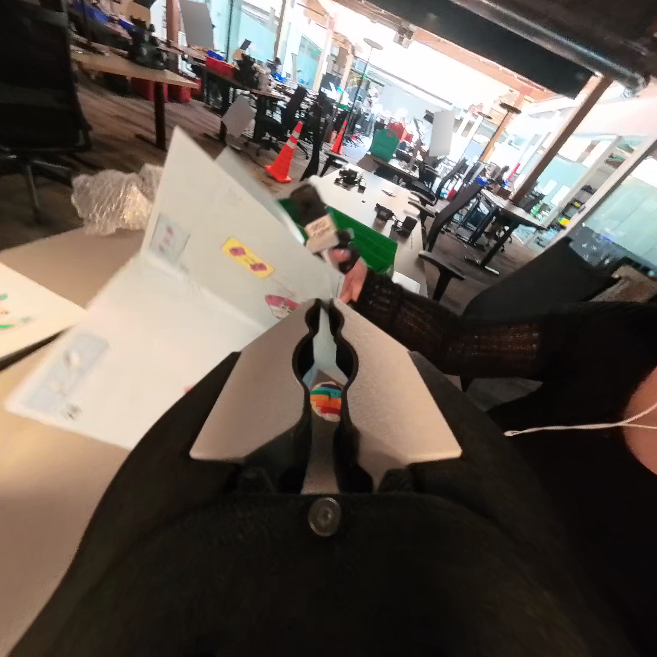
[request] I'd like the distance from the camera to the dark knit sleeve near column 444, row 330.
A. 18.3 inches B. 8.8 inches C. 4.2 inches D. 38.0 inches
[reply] A.
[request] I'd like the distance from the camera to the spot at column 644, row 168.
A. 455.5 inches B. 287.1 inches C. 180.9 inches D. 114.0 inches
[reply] C.
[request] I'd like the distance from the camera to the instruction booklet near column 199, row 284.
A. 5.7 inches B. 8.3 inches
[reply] B.
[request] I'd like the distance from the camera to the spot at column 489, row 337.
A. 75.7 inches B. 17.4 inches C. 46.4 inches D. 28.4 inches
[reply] B.
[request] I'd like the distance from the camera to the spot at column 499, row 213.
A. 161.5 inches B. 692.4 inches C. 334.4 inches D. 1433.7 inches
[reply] A.
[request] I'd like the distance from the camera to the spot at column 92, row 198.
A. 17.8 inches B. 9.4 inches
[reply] A.
